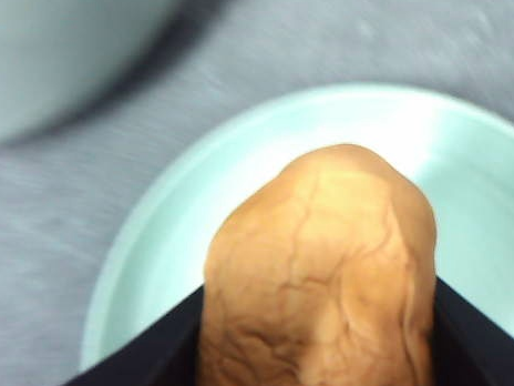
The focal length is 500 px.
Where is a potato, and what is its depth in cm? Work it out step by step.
Location: (321, 276)
Opposite edges: (205, 291), (433, 291)
Apparent size = 433 − 205 = 228 px
Actual size ≈ 4.3 cm
Distance = focal length × actual size ÷ apparent size = 500 × 4.3 ÷ 228 = 9.4 cm
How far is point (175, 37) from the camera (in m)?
0.26
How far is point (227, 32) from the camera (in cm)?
25.4
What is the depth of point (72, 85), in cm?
22.3
